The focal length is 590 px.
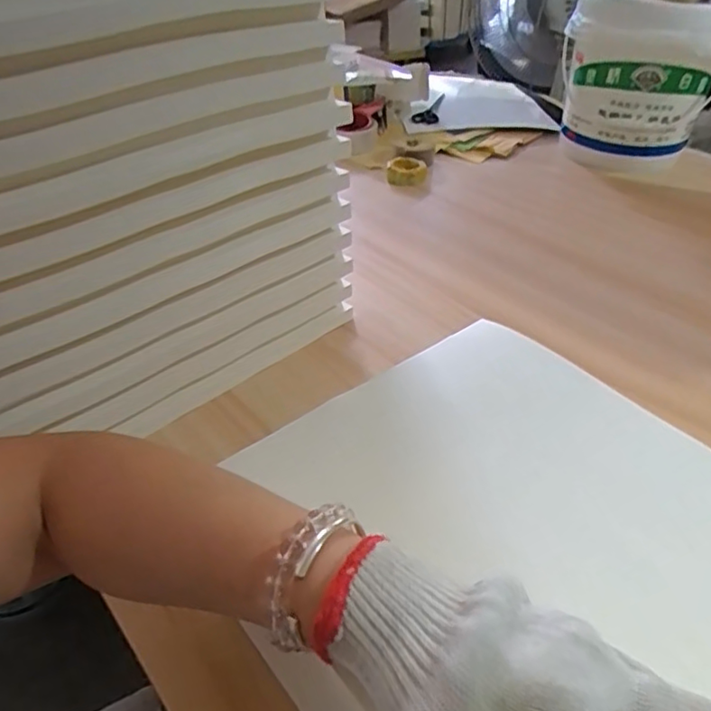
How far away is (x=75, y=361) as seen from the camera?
46.3 cm

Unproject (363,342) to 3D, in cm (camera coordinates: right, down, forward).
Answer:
(0.8, -1.4, 65.1)

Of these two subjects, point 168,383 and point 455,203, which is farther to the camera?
point 455,203

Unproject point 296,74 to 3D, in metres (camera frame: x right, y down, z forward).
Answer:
(-0.050, -0.239, 0.500)

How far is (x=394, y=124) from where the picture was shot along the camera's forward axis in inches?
43.49

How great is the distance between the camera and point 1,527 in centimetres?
28.1

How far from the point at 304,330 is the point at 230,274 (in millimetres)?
126

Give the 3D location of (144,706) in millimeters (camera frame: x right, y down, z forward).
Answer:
(-237, 395, 662)

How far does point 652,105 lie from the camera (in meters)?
0.923

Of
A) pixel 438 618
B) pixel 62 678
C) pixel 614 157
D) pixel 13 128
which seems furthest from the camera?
pixel 62 678

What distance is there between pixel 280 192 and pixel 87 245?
17.9 cm

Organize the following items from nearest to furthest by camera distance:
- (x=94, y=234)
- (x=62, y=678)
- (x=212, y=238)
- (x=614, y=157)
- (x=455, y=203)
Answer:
(x=94, y=234)
(x=212, y=238)
(x=455, y=203)
(x=614, y=157)
(x=62, y=678)

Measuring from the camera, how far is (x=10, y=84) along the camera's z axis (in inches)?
14.17

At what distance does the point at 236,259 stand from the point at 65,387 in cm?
18.0

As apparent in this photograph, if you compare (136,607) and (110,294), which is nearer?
(136,607)

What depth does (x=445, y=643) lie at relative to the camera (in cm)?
21.2

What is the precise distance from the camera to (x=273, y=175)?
0.519 meters

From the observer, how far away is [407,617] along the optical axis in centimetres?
22.3

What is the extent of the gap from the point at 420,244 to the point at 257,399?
376 millimetres

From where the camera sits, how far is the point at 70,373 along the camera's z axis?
465 mm

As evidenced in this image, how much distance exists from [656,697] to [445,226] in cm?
73.7

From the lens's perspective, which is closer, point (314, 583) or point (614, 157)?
point (314, 583)

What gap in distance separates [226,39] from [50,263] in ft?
0.701
